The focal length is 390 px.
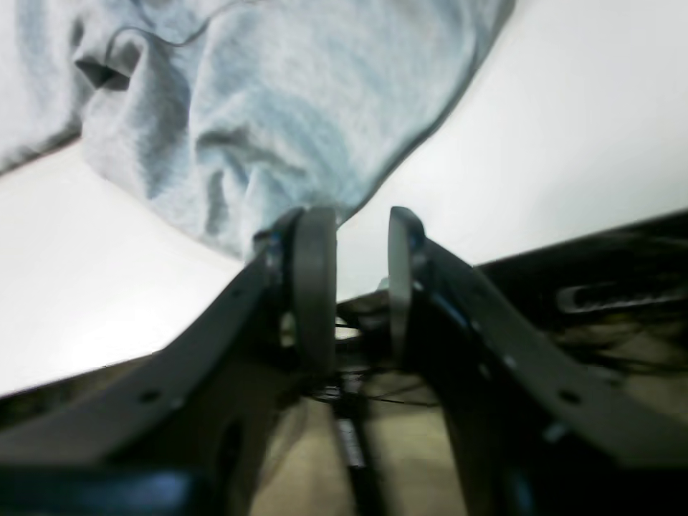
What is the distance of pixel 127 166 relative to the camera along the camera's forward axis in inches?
7.96

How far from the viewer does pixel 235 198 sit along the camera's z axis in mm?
190

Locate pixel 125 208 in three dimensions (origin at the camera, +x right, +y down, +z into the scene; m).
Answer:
(-0.113, -0.026, 0.218)

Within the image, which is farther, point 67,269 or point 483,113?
point 67,269

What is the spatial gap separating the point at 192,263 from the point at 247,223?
41 mm

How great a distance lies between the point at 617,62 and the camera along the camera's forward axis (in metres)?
0.147

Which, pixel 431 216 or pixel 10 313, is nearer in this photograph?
pixel 431 216

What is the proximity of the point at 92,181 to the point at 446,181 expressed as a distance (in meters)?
0.189

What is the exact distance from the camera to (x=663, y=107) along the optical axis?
0.141 meters

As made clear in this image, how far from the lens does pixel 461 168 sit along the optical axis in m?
0.164

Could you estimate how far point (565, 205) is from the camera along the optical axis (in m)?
0.149

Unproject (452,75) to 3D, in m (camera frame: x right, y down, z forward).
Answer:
(0.048, -0.080, 0.167)

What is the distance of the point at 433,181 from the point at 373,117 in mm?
41

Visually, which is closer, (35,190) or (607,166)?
(607,166)

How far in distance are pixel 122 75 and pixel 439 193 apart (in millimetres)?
183

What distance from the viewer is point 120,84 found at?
0.732 feet

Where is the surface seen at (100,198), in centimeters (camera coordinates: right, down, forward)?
(-12.9, -3.2, 22.3)

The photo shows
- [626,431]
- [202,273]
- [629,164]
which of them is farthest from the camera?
[202,273]

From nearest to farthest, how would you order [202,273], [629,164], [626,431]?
[626,431], [629,164], [202,273]

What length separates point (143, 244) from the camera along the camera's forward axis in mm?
212

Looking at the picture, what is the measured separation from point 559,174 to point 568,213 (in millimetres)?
17

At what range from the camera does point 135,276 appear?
21.2cm

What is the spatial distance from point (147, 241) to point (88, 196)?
4.8 cm
